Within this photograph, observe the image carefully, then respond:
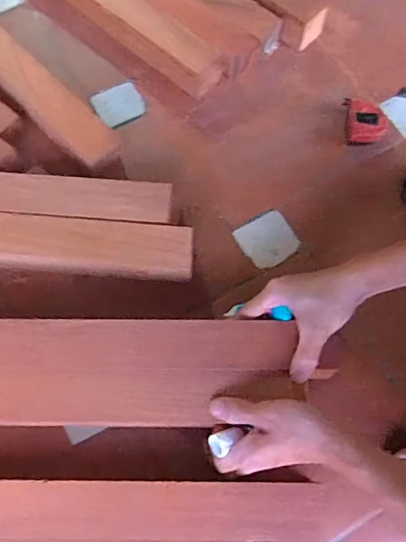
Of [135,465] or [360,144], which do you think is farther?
[360,144]

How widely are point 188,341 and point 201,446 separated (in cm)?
11.6

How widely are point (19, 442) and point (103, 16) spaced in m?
0.620

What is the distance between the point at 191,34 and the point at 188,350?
1.529 ft

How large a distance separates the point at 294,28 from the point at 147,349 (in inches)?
21.64

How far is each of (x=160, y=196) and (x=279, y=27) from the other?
1.138 feet

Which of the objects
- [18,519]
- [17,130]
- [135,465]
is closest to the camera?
[18,519]

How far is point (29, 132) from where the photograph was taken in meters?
0.676

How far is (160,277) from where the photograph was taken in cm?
62.0

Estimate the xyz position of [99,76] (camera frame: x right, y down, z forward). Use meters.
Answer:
(-0.166, -0.311, 0.776)

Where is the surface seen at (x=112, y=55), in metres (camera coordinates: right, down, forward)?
(-0.143, -0.338, 0.761)

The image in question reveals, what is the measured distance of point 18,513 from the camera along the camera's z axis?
48.2 centimetres

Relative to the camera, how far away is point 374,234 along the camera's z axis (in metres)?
0.659

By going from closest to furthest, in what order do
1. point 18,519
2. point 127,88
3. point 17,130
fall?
point 18,519
point 17,130
point 127,88

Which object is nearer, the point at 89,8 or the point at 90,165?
the point at 90,165

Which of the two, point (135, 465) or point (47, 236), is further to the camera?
point (47, 236)

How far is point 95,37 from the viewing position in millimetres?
764

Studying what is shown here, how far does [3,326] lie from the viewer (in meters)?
0.534

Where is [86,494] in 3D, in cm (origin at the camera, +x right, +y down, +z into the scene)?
(-11.8, 22.6, 49.0)

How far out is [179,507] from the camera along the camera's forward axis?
0.490 metres

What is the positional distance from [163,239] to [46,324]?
0.168 m

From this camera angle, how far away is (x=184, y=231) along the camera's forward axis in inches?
23.50

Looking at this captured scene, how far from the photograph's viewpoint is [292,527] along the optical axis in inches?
19.19
